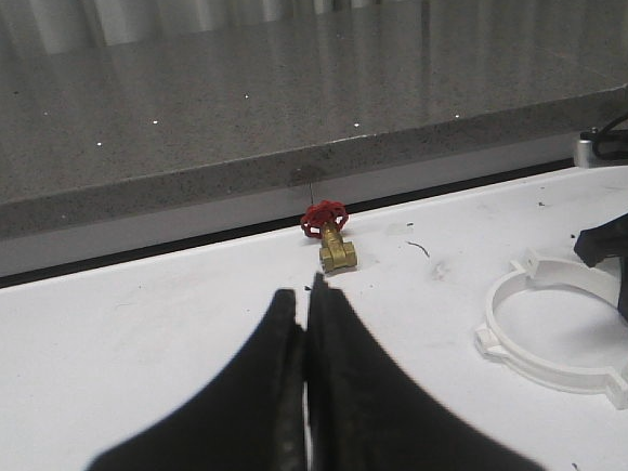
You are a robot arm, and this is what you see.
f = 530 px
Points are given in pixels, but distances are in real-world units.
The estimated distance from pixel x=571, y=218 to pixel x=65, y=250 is 54cm.
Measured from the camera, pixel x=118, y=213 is 56cm away.
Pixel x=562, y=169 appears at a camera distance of 65cm.
